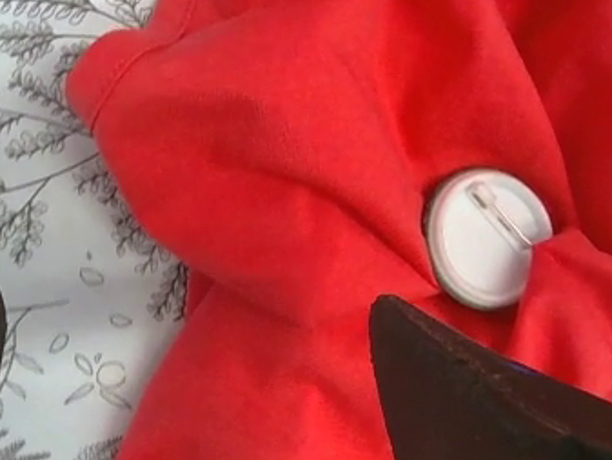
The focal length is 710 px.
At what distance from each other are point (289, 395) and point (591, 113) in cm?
11.6

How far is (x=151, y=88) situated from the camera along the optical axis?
163mm

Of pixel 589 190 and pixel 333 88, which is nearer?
pixel 333 88

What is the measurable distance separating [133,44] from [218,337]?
8.1 centimetres

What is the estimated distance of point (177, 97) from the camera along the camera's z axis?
0.166 m

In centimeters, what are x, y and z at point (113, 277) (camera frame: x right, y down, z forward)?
(-5.4, 1.3, 19.4)

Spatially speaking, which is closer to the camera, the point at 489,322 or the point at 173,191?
the point at 173,191

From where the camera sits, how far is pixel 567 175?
225 mm

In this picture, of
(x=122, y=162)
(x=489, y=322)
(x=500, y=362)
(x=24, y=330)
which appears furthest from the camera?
(x=489, y=322)

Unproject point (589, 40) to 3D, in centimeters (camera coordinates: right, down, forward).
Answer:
(7.7, -5.2, 21.0)

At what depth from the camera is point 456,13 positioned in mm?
196

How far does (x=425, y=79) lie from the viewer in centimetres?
20.7

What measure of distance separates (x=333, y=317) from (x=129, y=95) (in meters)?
0.081

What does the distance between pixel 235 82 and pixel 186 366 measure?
0.077 meters

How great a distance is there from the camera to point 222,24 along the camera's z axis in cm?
17.5

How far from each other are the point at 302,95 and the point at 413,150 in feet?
0.174

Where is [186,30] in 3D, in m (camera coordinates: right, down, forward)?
(-0.032, -0.053, 0.185)

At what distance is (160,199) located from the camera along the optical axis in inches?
6.88

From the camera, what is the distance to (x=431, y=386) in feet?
0.381

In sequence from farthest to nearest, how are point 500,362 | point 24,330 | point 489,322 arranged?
point 489,322, point 24,330, point 500,362

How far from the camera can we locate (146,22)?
18.9 centimetres

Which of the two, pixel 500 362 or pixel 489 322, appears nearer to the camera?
pixel 500 362

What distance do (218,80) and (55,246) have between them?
65 millimetres
